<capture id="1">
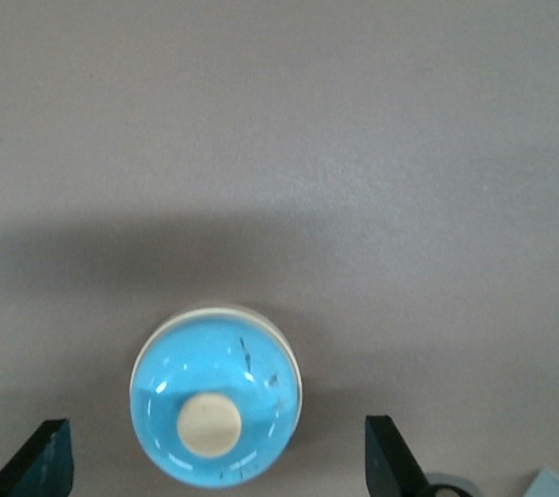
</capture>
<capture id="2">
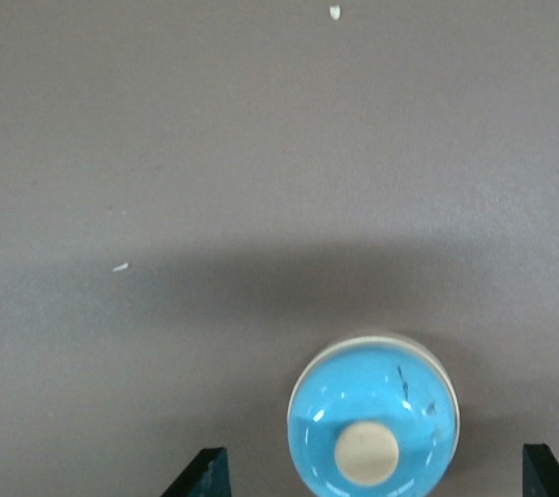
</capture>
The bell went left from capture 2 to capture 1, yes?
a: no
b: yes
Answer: b
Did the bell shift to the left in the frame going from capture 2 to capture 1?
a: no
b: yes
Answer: b
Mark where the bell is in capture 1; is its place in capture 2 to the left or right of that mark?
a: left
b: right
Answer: b
